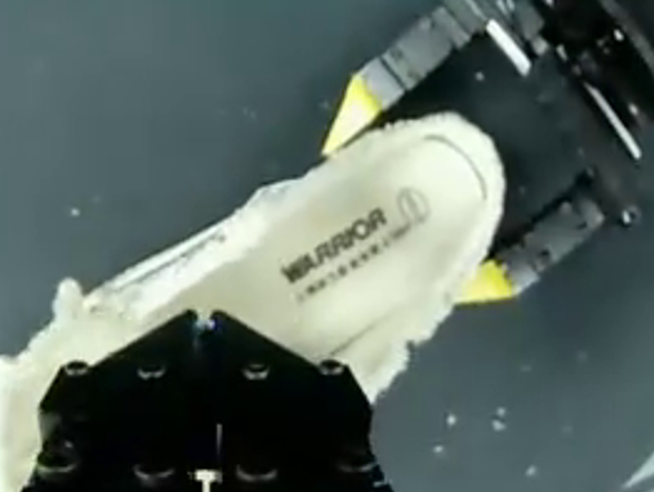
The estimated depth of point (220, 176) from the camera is 26 centimeters.
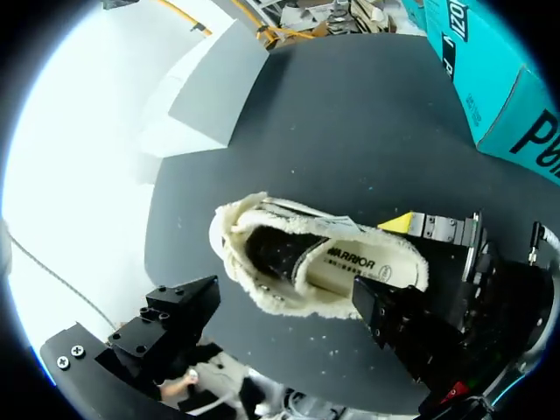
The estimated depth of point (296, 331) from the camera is 21 centimeters.
